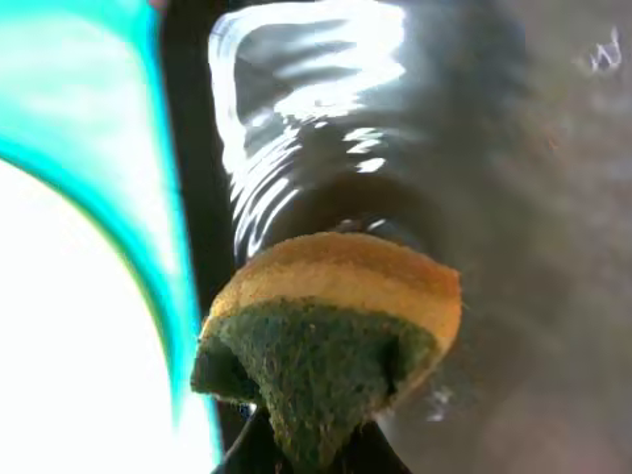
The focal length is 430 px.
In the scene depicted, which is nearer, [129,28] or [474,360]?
[129,28]

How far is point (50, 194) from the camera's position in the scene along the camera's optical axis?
158 mm

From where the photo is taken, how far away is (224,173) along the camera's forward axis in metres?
0.15

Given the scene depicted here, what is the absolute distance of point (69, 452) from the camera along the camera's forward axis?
0.589ft

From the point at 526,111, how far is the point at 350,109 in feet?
0.20

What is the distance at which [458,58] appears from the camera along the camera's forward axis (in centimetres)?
14.3

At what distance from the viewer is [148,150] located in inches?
6.02

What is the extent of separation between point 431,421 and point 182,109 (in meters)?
0.15

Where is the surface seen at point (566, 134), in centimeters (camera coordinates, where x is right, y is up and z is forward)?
(8.6, 3.5, 14.7)

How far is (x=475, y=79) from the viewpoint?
0.474 feet

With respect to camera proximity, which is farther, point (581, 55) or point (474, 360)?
point (474, 360)

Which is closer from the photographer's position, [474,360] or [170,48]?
[170,48]

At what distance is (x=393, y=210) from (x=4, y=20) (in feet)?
0.50

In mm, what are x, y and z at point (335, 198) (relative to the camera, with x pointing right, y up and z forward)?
(7, 14, 154)

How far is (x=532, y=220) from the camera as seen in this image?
0.504 ft

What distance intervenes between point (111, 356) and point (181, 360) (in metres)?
0.03

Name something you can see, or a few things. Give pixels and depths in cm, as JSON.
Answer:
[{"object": "turquoise tray", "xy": [52, 79], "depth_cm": 14.9}, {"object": "narrow black tray", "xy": [552, 198], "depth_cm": 15.2}]

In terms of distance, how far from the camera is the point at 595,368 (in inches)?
6.47
